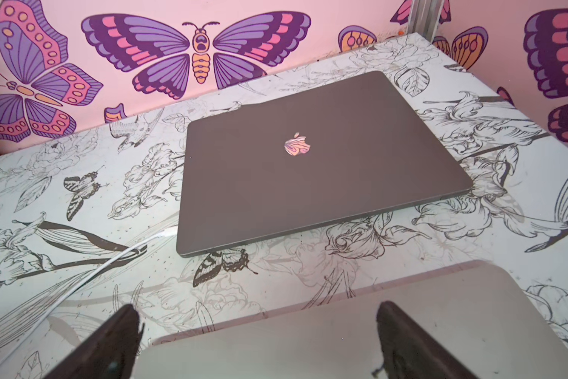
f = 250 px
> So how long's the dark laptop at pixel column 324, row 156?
~30.3 centimetres
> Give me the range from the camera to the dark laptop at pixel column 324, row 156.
~30.4 centimetres
